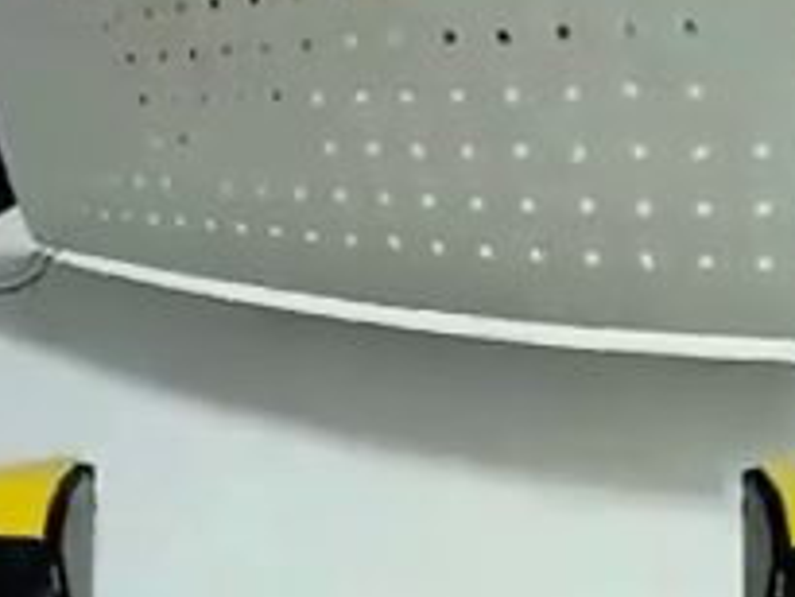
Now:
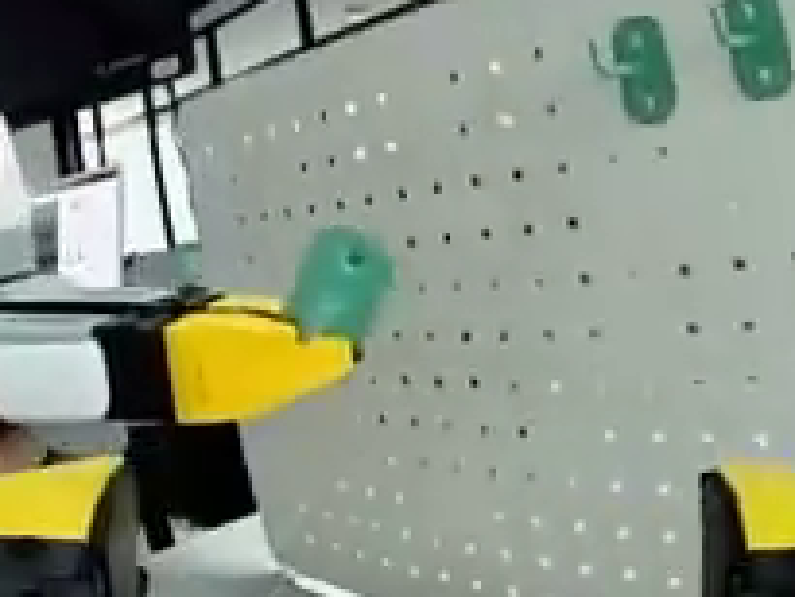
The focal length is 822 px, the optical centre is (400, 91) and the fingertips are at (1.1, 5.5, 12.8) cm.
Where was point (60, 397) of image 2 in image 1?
out of view
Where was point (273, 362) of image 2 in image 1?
out of view
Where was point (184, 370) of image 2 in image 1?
out of view
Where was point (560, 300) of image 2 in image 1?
out of view
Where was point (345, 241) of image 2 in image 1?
out of view
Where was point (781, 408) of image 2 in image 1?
[471, 0]
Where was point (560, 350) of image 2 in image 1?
out of view
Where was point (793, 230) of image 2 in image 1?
out of view
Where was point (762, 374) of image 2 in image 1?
out of view
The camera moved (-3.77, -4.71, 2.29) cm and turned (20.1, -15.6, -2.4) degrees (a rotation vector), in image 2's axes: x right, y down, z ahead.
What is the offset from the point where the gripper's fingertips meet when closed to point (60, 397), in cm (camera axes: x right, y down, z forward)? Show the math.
Same point in image 1: out of view, so can't triangulate
Depth ≈ 19.0 cm
Right of the camera ≈ -8.8 cm
Down from the camera ≈ 8.0 cm
Offset = (right, down, depth) - fingertips = (-8.8, 8.0, 19.0) - (1.1, 5.5, 12.8) = (-9.9, 2.5, 6.2) cm
Is that point where the fingertips would close? no
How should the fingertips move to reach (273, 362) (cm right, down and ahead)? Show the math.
Same point in image 1: out of view, so can't triangulate
Depth ≈ 20.1 cm
Right of the camera ≈ -3.2 cm
Down from the camera ≈ 7.0 cm
Offset = (right, down, depth) - fingertips = (-3.2, 7.0, 20.1) - (1.1, 5.5, 12.8) = (-4.3, 1.5, 7.3) cm
Is that point where the fingertips would close? no
